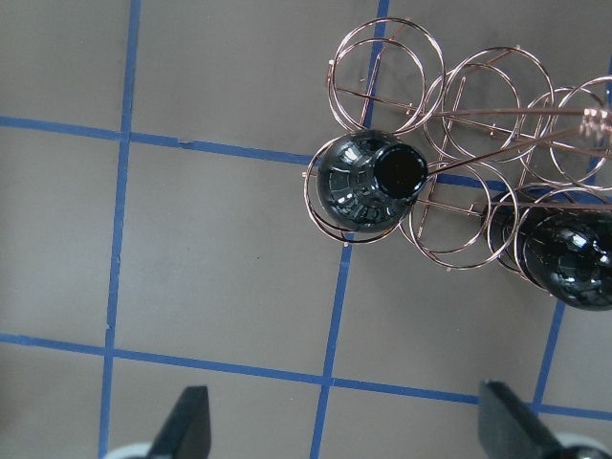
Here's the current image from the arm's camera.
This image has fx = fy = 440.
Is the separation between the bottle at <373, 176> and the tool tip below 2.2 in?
no
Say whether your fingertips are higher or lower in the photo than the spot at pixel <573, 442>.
higher
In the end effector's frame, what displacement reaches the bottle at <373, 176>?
0.7 in to the right, 3.1 in up, 2.1 in forward
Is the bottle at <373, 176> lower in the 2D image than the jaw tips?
no
